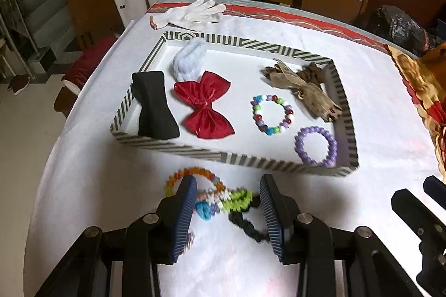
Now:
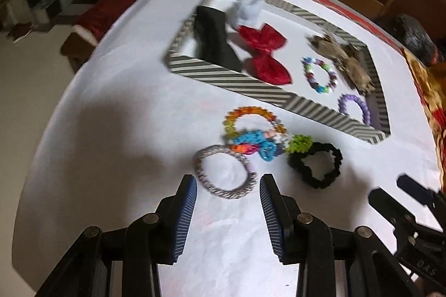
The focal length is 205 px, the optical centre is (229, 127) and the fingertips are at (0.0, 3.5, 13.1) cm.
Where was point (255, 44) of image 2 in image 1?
[193, 99]
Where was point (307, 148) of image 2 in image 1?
[244, 205]
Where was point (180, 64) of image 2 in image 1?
[120, 138]
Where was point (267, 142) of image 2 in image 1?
[201, 204]
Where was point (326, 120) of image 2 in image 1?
[274, 167]
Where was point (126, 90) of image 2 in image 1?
[85, 166]
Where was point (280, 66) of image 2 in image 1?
[220, 118]
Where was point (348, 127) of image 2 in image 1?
[301, 169]
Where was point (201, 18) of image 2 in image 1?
[137, 85]
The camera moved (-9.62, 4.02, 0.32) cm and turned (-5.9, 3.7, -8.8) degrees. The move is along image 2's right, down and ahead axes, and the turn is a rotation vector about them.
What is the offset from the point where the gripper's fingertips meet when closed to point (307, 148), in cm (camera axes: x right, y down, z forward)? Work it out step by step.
Same point in image 1: (244, 205)
Lens distortion: small
Without the rotation = (244, 205) rotated by (5.9, -3.7, 8.8) degrees = (220, 182)
Disparity in x = 220 − 307 = -87 px
Pixels from centre = 220 − 229 = -9 px
Depth = (focal length × move right − pixels from centre × move ahead) / disparity = (205 × (-9.62) − (-9) × 0.32) / (-87) = (-1972.1 − (-2.88)) / (-87) = -1969.22 / (-87) = 22.6 cm
Right of the camera ≈ 9.1 cm
Down from the camera ≈ 2.4 cm
Offset = (right, down, depth) − fingertips = (9.1, 2.4, 22.6) − (0.0, 3.5, 13.1) = (9.1, -1.1, 9.5) cm
Between the fingers? no
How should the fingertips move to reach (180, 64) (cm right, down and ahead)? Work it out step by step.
Same point in image 1: (120, 138)
Lens distortion: too large to triangulate
Depth by eye ≈ 22.4 cm
Right of the camera ≈ -5.7 cm
Down from the camera ≈ -7.3 cm
Offset = (right, down, depth) − fingertips = (-5.7, -7.3, 22.4) − (0.0, 3.5, 13.1) = (-5.7, -10.8, 9.3) cm
Between the fingers? no
